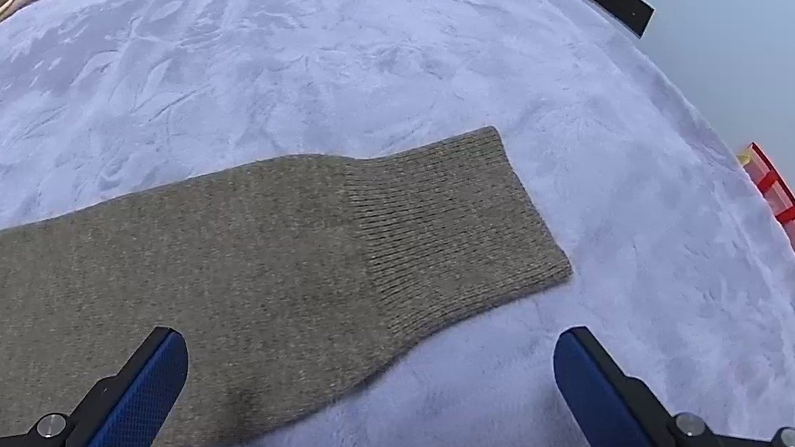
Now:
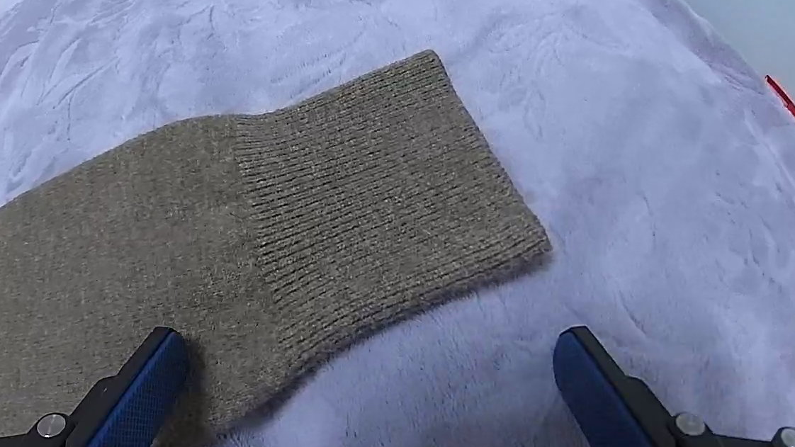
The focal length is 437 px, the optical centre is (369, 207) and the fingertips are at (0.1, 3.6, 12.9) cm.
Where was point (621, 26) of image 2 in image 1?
[627, 116]
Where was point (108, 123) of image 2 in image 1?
[211, 144]
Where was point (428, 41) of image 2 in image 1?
[486, 116]
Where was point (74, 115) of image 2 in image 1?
[172, 130]
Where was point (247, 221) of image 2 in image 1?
[360, 240]
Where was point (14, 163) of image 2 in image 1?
[107, 165]
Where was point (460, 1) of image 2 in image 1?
[510, 84]
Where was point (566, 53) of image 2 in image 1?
[586, 136]
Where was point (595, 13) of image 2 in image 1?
[609, 104]
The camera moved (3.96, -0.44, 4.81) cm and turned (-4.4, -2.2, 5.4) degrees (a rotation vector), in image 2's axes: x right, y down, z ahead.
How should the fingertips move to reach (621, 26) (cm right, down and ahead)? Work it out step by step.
Same point in image 1: (627, 116)
Lens distortion: too large to triangulate
Estimated depth ≈ 15.3 cm
Right of the camera ≈ 10.8 cm
Down from the camera ≈ -7.8 cm
From the fingertips = (right, down, depth) − fingertips = (10.8, -7.8, 15.3) − (0.1, 3.6, 12.9) = (10.7, -11.4, 2.4) cm
Between the fingers? no
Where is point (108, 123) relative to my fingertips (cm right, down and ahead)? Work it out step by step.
Same point in image 1: (211, 144)
Lens distortion: too large to triangulate
Estimated depth ≈ 16.1 cm
Right of the camera ≈ -11.2 cm
Down from the camera ≈ -3.6 cm
From the fingertips = (right, down, depth) − fingertips = (-11.2, -3.6, 16.1) − (0.1, 3.6, 12.9) = (-11.3, -7.2, 3.2) cm
Between the fingers? no
